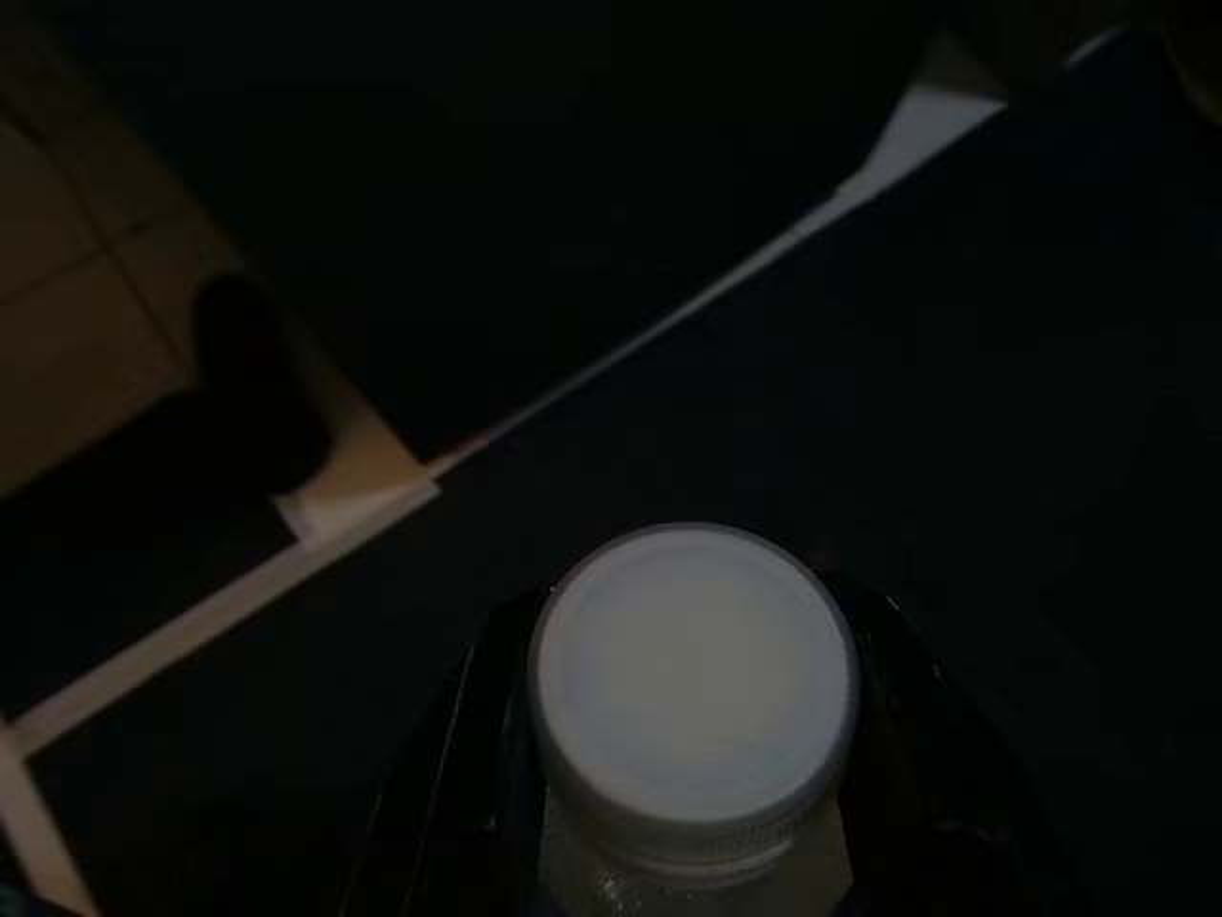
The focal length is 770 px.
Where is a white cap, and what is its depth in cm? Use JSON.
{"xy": [694, 663], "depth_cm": 7.9}
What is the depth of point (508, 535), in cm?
69.3
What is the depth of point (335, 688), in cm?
65.7
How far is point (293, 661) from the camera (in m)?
0.663
